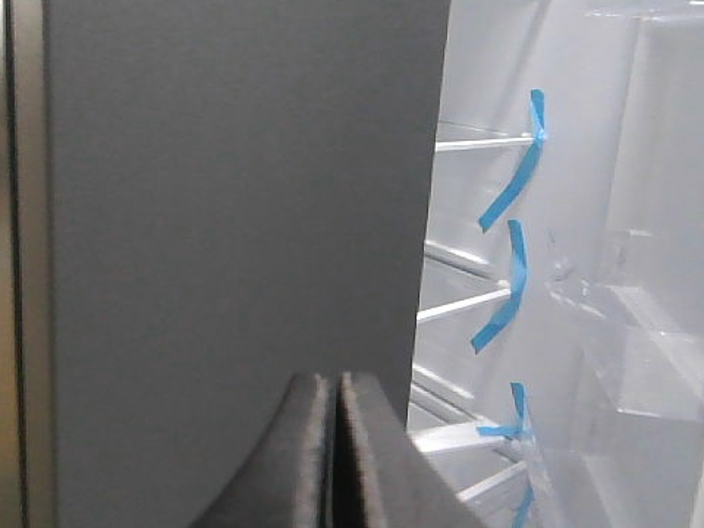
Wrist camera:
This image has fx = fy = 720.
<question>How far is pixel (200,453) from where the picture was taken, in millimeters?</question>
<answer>~597 millimeters</answer>
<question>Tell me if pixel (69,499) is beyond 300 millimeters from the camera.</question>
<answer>yep</answer>
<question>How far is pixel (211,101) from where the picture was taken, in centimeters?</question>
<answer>~51.5 centimeters</answer>
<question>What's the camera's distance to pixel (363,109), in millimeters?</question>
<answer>~592 millimeters</answer>
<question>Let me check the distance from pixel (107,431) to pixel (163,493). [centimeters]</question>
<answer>~8.2 centimeters</answer>
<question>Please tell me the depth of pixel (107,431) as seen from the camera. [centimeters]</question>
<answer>~53.9 centimeters</answer>
